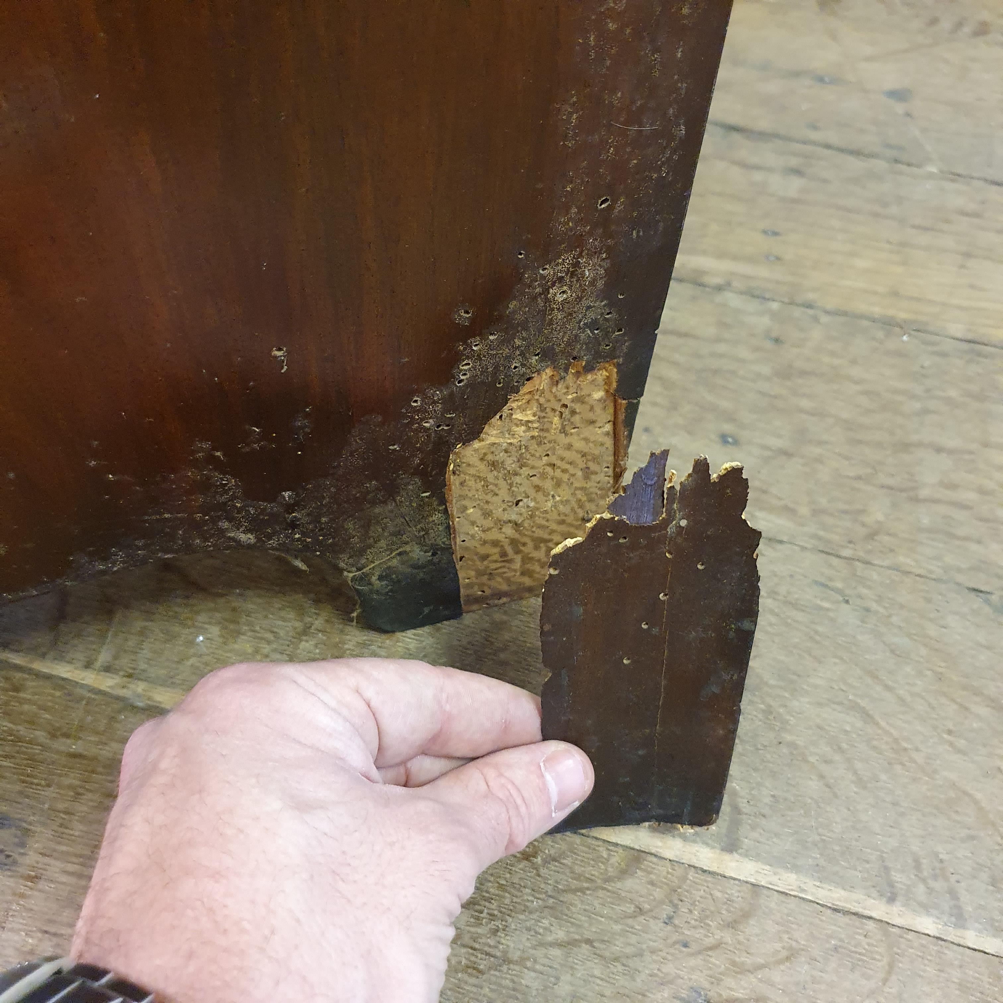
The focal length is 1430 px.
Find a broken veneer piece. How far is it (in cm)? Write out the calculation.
Location: (652, 643)
Edge pixels: (631, 824), (667, 450)
Size in pixels = sqrt((667 - 631)^2 + (824 - 450)^2) = 376 px
Actual size: about 10.0 cm
Distance from the camera = focal length * actual size / size in pixels = 1430 * 10.0 / 376 = 38.0 cm
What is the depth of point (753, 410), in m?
0.508
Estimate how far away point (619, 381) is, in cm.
39.6
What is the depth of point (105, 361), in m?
0.353
